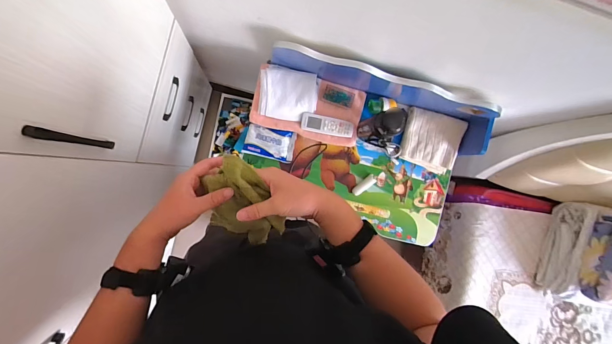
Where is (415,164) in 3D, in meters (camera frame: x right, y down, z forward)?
(0.352, -0.025, 1.015)

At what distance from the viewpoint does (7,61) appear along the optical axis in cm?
33.7

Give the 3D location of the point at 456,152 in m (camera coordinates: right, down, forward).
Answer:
(0.472, -0.061, 0.994)

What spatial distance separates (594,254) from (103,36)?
1.45 meters

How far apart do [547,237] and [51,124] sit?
4.809 feet

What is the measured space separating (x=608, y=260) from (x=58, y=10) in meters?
1.49

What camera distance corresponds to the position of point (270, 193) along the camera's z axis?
1.539ft

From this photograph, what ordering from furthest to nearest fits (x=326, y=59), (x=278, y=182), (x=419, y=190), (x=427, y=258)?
1. (x=427, y=258)
2. (x=419, y=190)
3. (x=326, y=59)
4. (x=278, y=182)

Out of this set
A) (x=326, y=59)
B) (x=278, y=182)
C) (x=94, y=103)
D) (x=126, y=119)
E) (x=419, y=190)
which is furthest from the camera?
(x=419, y=190)

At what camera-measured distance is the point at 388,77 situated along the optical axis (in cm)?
78.7

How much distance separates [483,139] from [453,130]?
0.11 meters

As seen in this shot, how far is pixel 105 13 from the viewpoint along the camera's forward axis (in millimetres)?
483

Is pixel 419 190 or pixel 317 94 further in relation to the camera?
pixel 419 190

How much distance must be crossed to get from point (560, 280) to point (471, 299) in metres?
0.32

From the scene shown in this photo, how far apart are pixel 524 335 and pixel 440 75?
1.11 m

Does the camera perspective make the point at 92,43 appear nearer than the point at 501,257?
Yes

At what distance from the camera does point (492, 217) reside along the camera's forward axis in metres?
1.13

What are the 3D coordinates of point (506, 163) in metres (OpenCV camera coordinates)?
(0.670, -0.029, 1.059)

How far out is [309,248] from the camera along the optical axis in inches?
19.37

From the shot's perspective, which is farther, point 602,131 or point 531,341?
point 531,341

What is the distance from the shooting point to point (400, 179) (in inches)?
39.49

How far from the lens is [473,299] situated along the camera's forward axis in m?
1.14

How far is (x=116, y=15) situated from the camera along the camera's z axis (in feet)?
1.70
